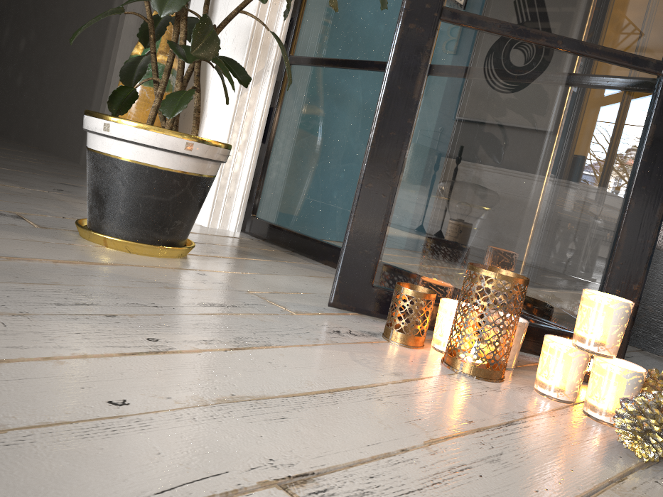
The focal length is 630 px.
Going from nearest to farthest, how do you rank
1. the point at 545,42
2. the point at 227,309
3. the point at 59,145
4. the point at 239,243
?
the point at 227,309, the point at 545,42, the point at 239,243, the point at 59,145

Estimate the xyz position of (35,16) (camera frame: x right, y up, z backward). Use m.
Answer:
(-1.97, 1.54, -4.08)

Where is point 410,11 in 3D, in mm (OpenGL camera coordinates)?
(161, 485, -1260)

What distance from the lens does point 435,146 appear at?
1.31 meters

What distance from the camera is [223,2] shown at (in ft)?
7.27

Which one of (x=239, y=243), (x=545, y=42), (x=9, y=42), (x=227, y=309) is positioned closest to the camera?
(x=227, y=309)

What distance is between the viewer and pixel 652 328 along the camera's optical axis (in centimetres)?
180

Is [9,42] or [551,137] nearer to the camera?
[551,137]

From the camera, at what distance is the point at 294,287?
1.53 metres

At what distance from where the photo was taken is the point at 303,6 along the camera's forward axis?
7.07 feet

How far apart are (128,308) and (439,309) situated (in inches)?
22.8

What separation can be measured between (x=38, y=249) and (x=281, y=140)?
42.7 inches

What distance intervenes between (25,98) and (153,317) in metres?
3.69

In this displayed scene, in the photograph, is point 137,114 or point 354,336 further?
point 137,114

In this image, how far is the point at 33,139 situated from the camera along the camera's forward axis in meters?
3.91

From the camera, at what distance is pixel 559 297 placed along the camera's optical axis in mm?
1356

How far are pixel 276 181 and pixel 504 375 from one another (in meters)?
1.23

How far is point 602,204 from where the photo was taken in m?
1.33

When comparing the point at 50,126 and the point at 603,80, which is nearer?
the point at 603,80

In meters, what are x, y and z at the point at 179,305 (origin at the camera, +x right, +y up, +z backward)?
(-0.27, -0.10, -1.10)

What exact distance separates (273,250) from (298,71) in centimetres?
63

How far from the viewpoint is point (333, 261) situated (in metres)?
1.95

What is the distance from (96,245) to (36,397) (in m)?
0.84
